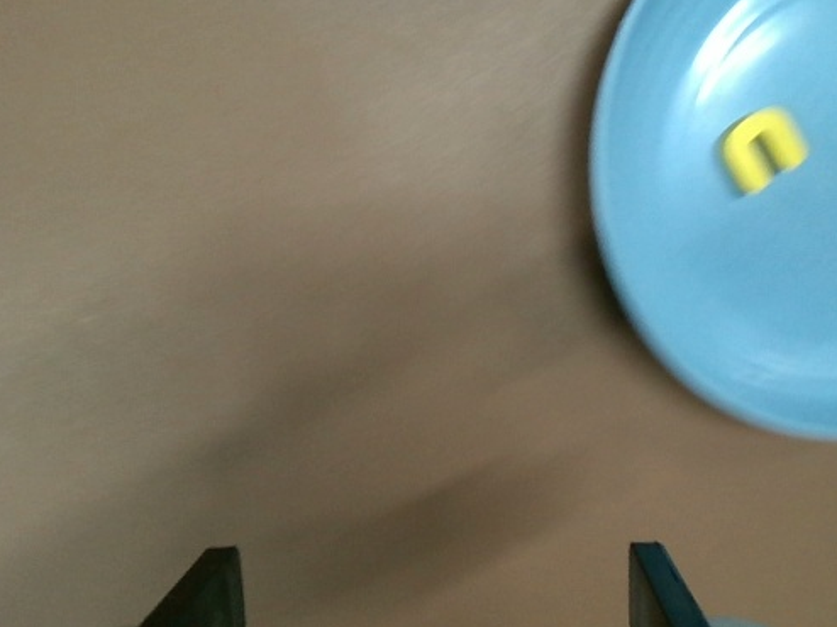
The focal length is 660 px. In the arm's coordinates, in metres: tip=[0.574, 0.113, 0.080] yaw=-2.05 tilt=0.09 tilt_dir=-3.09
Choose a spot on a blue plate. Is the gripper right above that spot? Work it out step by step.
Blue plate: pixel (836, 302)
Where the gripper would land: (437, 428)
Offset right in the picture ~ 0.150 m
Offset up in the picture ~ 0.046 m
Picture right, in the arm's axes = (cos(yaw), sin(yaw)) = (cos(-2.05), sin(-2.05)) = (-0.461, -0.887)
Picture up, in the arm's axes = (-sin(yaw), cos(yaw)) = (0.887, -0.461)
Move = offset right * picture right + offset up * picture up = 0.150 * (-0.461, -0.887) + 0.046 * (0.887, -0.461) = (-0.028, -0.154) m
Target = tip + move = (0.574, 0.113) + (-0.028, -0.154) = (0.546, -0.041) m
Length of the move = sqrt((-0.028)**2 + (-0.154)**2) = 0.157 m
Lined up (within 0.02 m)? 0.157 >= 0.02, so no
